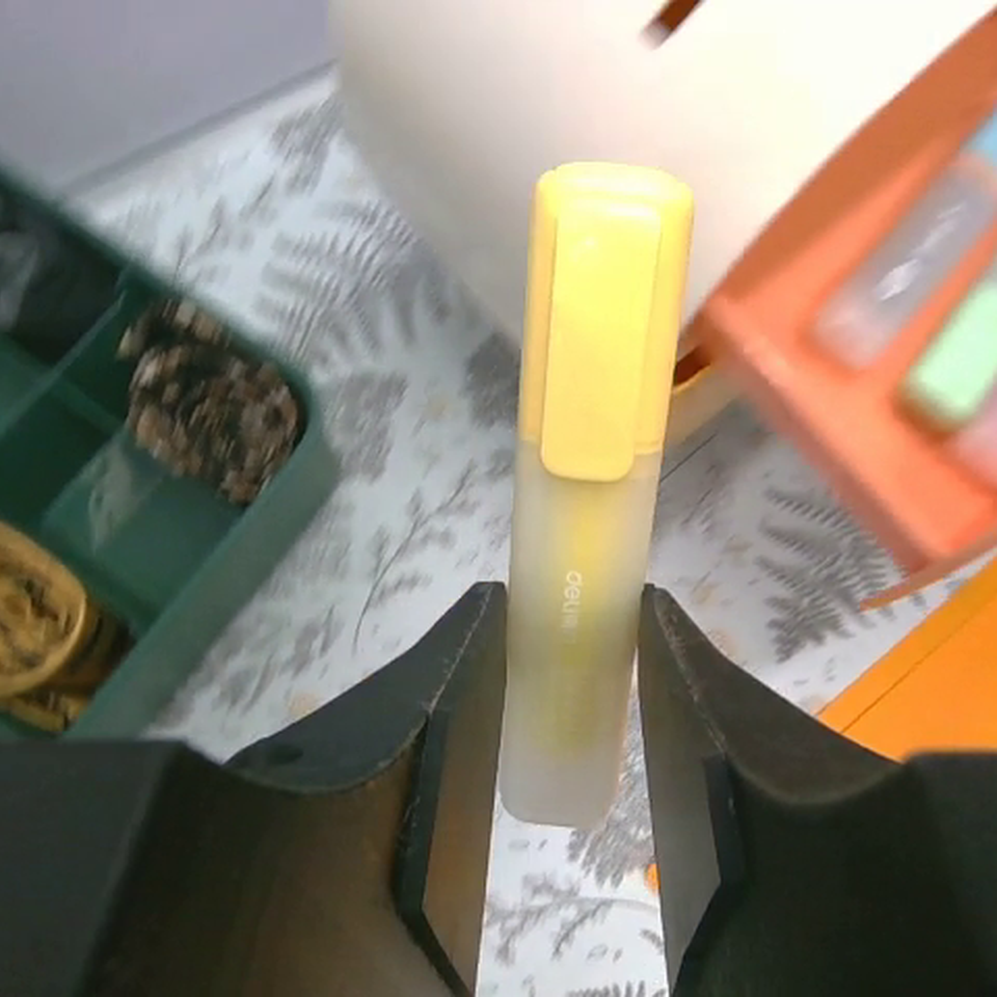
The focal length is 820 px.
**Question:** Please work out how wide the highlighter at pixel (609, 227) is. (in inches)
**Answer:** 0.9

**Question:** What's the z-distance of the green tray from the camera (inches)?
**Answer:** 14.2

